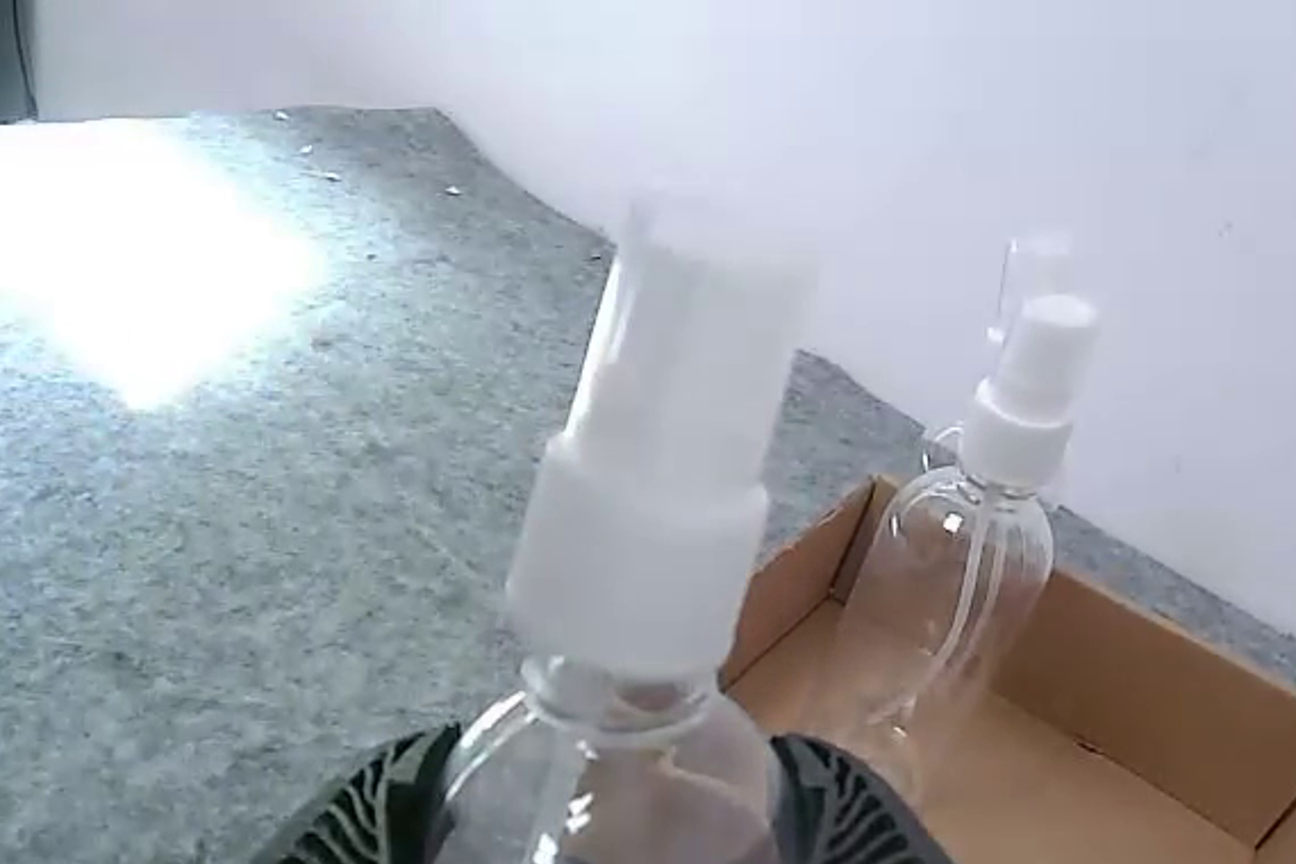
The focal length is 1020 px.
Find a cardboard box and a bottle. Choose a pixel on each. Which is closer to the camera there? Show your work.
Cardboard box: pixel (1144, 808), depth ≈ 31.8 cm
Bottle: pixel (958, 562), depth ≈ 25.0 cm
Comparison: 25.0 < 31.8
Closer: bottle
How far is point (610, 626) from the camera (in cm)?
9.1
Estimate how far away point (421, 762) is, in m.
0.112
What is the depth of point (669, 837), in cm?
9.8
